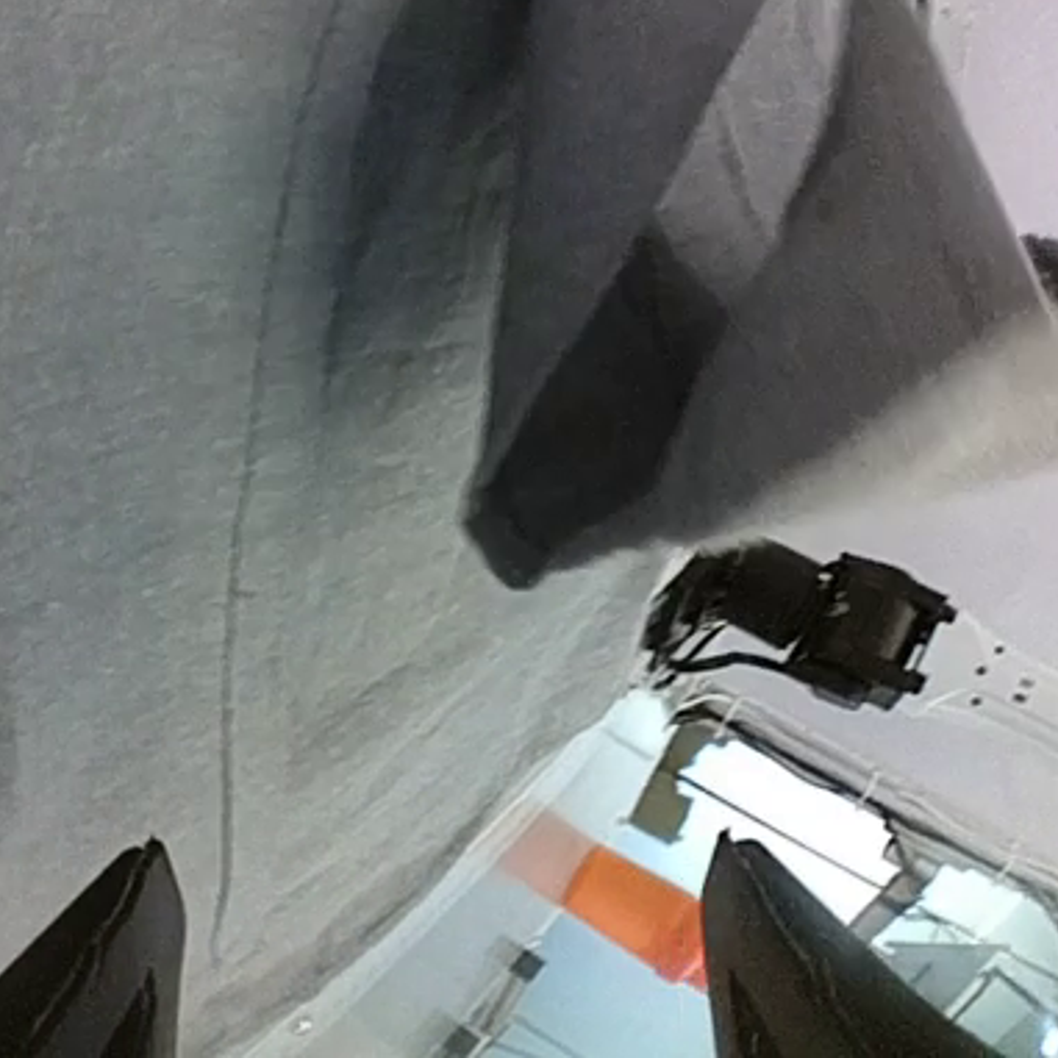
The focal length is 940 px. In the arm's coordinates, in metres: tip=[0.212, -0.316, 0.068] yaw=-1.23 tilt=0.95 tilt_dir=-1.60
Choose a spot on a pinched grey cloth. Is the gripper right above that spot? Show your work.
Pinched grey cloth: at (104, 106)
Where the gripper would land: (116, 645)
Error right in the image ~ 0.019 m
Error up in the image ~ 0.069 m
Image right, in the arm's axes = (cos(yaw), sin(yaw)) = (cos(-1.23), sin(-1.23)) = (0.334, -0.942)
Image up, in the arm's axes = (-sin(yaw), cos(yaw)) = (0.942, 0.334)
Move = error right * image right + error up * image up = 0.019 * (0.334, -0.942) + 0.069 * (0.942, 0.334) = (0.071, 0.005) m
New position = tip + move = (0.212, -0.316) + (0.071, 0.005) = (0.283, -0.311) m
Length of the move = sqrt(0.071**2 + 0.005**2) = 0.071 m
Lined up (within 0.02 m)? 0.071 >= 0.02, so no
